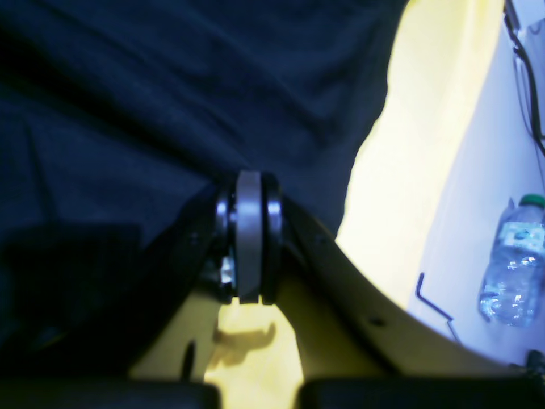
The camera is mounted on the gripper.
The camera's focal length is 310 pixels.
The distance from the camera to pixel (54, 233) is 131 millimetres.
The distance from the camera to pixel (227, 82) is 175 millimetres.
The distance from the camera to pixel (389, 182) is 306 millimetres.
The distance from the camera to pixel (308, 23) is 211 millimetres.
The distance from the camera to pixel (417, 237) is 350 millimetres.
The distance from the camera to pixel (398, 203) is 320 millimetres.
